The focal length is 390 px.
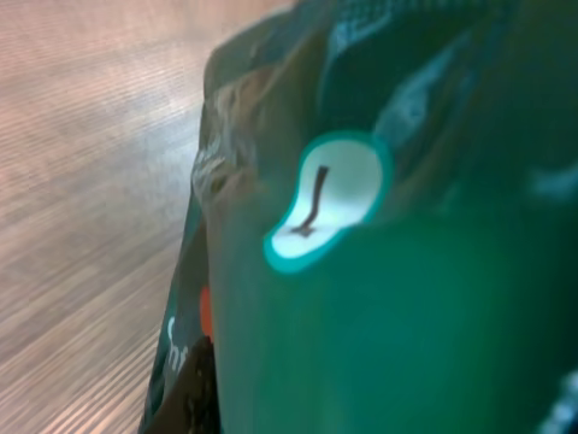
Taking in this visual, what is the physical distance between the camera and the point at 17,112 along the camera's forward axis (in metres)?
0.213

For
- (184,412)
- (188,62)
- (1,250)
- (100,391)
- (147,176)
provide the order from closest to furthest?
(184,412) → (1,250) → (100,391) → (147,176) → (188,62)

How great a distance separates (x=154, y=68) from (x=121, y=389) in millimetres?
226

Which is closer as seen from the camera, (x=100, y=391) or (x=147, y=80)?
(x=100, y=391)

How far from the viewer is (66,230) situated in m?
0.230

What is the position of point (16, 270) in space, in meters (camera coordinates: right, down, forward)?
(-0.155, 0.030, 0.209)

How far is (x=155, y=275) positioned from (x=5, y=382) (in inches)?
4.16

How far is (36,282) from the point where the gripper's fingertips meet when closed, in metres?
0.185

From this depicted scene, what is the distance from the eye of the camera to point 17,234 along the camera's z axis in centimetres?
21.0

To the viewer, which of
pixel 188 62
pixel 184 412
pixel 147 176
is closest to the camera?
pixel 184 412

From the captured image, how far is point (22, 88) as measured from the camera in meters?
0.216

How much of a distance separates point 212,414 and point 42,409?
217 millimetres

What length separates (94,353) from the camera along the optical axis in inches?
9.37

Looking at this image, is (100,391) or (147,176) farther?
(147,176)

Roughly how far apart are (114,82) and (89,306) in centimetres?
15.0

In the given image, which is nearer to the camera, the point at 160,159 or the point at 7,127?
the point at 7,127

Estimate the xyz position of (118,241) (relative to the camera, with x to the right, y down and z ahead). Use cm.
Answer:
(-11.4, 1.7, 25.4)

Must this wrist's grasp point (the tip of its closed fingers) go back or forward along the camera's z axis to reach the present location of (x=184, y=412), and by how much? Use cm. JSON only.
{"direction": "back", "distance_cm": 3.2}

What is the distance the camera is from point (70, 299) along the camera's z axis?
0.229 metres

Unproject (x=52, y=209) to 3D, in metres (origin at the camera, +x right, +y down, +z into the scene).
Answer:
(-0.142, -0.005, 0.224)

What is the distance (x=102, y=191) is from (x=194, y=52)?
138 mm

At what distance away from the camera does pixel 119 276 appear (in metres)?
0.253

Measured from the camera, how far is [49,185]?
8.81 inches

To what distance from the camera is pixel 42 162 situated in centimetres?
22.2

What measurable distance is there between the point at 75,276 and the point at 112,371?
0.223 feet

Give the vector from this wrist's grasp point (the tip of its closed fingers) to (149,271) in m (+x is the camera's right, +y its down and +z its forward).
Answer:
(-0.091, 0.005, 0.175)

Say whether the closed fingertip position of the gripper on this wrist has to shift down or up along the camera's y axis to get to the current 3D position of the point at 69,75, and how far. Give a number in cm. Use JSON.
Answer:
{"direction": "up", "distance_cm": 12.3}
